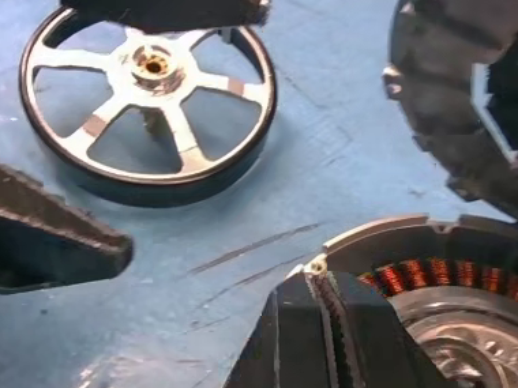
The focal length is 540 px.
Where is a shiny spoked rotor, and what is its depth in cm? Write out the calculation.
Position in the image: (154, 72)
Edges: (22, 98), (270, 125)
Size in pixels = √((270 - 22)² + (125 - 98)²) = 249 px
Physical size ≈ 7.9 cm
Depth = focal length × physical size / size in pixels = 540 × 7.9 / 249 = 17.1 cm
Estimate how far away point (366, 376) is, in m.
0.068
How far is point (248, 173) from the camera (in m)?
0.187
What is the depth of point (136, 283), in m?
0.155
